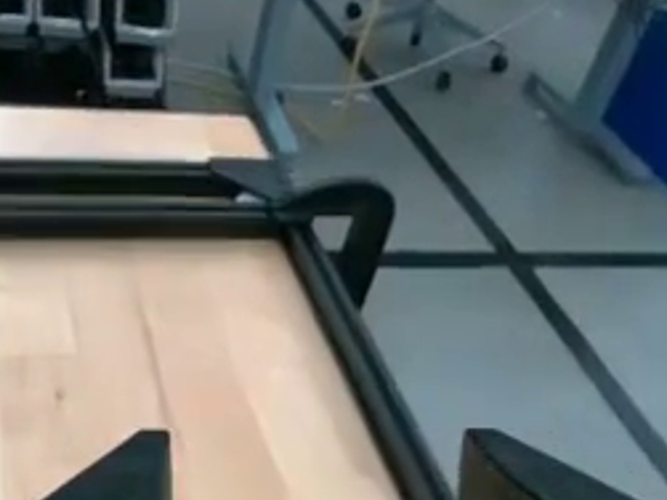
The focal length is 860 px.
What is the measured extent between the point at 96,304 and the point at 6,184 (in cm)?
12.6

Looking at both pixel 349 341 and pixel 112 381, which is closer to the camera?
pixel 112 381

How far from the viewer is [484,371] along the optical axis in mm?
1941

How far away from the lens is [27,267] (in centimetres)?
54.4

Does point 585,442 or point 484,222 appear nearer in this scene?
point 585,442

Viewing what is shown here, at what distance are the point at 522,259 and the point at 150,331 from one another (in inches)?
76.25

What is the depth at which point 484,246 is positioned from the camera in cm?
238.0

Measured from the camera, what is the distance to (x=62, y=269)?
55.0 centimetres

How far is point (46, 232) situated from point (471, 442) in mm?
512

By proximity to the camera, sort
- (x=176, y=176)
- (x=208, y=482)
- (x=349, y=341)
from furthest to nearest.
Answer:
(x=176, y=176)
(x=349, y=341)
(x=208, y=482)

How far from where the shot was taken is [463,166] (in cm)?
273.2

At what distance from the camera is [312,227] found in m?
0.633

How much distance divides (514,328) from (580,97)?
132.1 cm

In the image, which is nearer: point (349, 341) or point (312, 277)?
point (349, 341)

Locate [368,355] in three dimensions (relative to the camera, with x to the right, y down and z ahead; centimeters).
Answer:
(1.9, 6.5, 52.8)

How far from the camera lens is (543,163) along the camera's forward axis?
288.1 cm

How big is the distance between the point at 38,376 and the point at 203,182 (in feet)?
0.734

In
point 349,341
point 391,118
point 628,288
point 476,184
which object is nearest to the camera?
point 349,341

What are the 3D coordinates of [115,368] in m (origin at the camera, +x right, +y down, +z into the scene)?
(-0.129, 0.070, 0.490)

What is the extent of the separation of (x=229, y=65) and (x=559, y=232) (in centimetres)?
118.8

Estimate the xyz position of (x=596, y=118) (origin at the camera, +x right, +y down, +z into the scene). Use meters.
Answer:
(0.882, -0.441, 3.090)

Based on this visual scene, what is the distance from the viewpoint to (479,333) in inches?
80.60

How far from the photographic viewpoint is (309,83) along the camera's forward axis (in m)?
2.935
